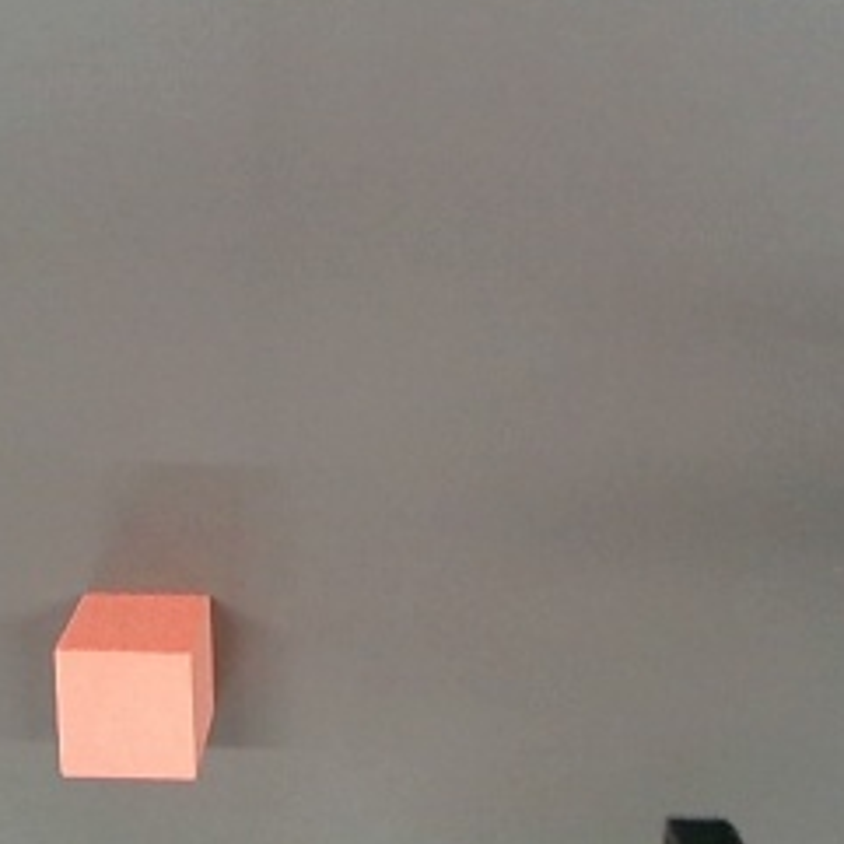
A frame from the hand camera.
Operator: Determine whether the orange block is narrower than 2.9 cm.
Robot: No
